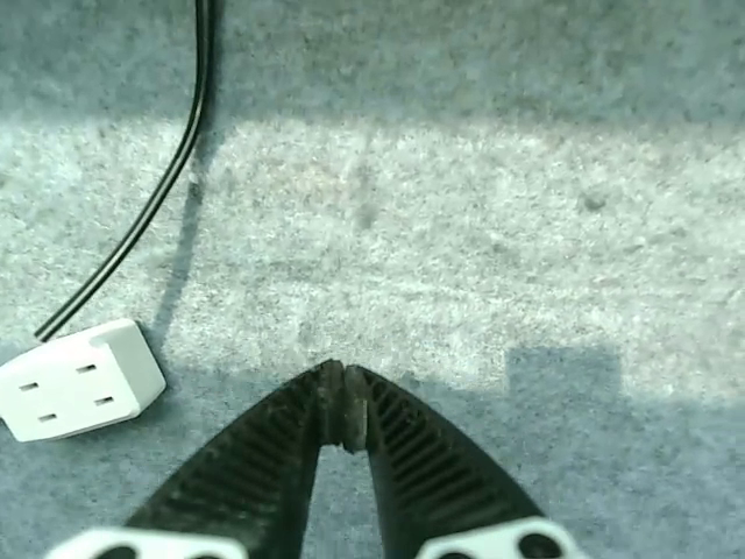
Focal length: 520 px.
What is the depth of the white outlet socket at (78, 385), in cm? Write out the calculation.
True size ≈ 3.1 cm
Endpoints: (63, 336), (92, 428)
Apparent size = √((92 − 63)² + (428 − 336)²) = 96 px
Distance = focal length × true size / apparent size = 520 × 3.1 / 96 = 16.8 cm
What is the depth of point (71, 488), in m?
0.200
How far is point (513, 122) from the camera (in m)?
0.161
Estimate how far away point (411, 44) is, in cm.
15.8
